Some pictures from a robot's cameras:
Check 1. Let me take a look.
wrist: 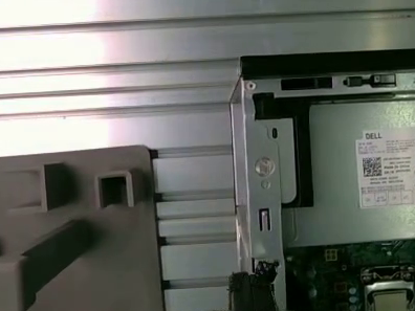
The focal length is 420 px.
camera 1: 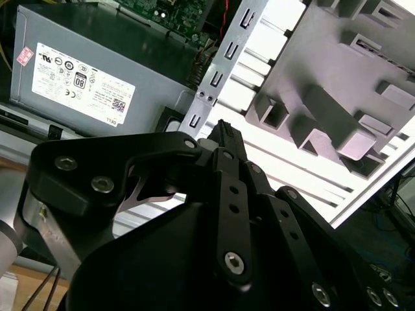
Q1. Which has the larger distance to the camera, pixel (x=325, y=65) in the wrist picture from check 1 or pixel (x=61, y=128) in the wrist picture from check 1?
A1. pixel (x=61, y=128) in the wrist picture from check 1

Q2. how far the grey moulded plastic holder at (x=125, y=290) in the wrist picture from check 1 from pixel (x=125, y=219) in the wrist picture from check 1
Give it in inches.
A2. 2.5 inches

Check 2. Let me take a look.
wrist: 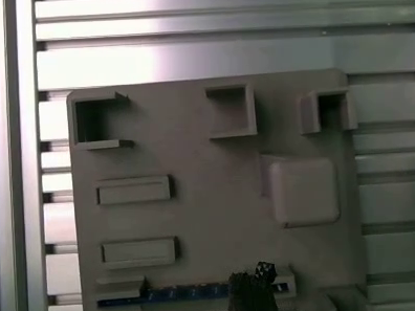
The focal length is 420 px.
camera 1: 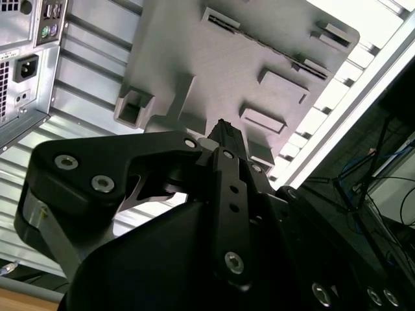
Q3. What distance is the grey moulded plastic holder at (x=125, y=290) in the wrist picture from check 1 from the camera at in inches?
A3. 15.0 inches

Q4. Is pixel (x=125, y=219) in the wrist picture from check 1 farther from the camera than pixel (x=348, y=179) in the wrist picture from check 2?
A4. yes

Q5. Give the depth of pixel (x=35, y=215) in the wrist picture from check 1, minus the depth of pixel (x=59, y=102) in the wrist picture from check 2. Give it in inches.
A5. 2.0 inches

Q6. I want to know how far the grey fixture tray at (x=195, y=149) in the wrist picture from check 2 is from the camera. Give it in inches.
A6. 12.6 inches

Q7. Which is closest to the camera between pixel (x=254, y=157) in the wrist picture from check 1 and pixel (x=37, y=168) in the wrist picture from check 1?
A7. pixel (x=254, y=157) in the wrist picture from check 1

